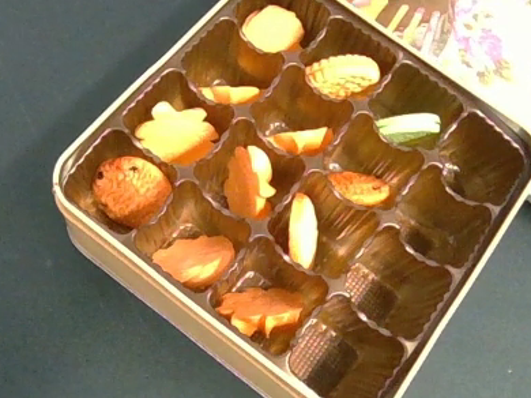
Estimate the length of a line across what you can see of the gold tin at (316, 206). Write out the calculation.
Real size ≈ 17.9 cm
Endpoints: (143, 76), (454, 310)
Size in pixels = sqrt((454 - 143)^2 + (310 - 76)^2) = 389 px
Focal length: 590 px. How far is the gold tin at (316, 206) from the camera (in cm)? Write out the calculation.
Depth = focal length * real size / size in pixels = 590 * 17.9 / 389 = 27.1 cm
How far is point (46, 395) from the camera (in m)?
0.284
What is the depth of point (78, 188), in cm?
28.2
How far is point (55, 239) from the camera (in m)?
0.310
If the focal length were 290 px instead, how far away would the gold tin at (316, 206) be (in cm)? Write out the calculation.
Depth = focal length * real size / size in pixels = 290 * 17.9 / 389 = 13.3 cm
